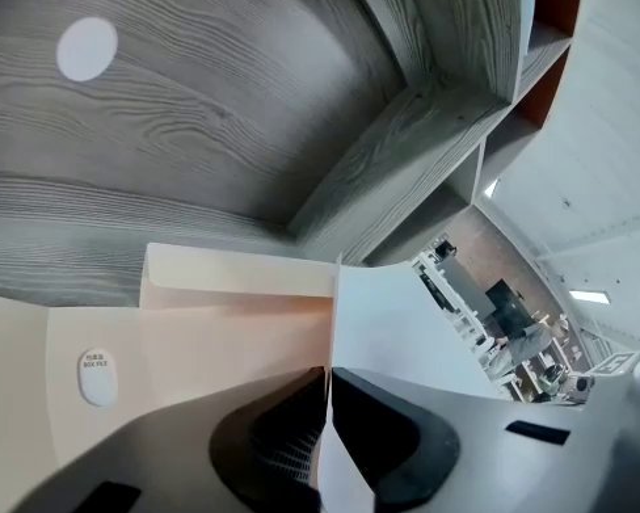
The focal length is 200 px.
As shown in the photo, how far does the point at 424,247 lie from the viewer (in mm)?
424

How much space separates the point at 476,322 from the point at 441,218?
6.491 ft

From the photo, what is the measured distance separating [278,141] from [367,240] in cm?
15.7

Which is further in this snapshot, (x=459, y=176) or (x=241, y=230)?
(x=459, y=176)

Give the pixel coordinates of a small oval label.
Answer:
(96, 377)

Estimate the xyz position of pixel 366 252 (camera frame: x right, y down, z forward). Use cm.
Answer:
(5.8, -0.5, 24.2)

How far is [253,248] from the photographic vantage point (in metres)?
0.234

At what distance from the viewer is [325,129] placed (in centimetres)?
22.6

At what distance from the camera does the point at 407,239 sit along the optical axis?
0.448 m

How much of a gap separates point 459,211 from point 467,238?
4480mm

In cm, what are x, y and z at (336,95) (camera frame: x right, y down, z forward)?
(1.7, -18.6, 19.5)

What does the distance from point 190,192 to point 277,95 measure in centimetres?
13.6

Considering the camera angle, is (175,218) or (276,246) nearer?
(175,218)

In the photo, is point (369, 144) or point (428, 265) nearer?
point (369, 144)

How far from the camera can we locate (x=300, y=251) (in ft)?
0.972

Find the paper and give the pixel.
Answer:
[413, 327]

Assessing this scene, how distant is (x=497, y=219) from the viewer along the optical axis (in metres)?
3.421

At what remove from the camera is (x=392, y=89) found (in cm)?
21.3

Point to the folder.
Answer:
(209, 337)

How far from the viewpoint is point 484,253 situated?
354.1 centimetres
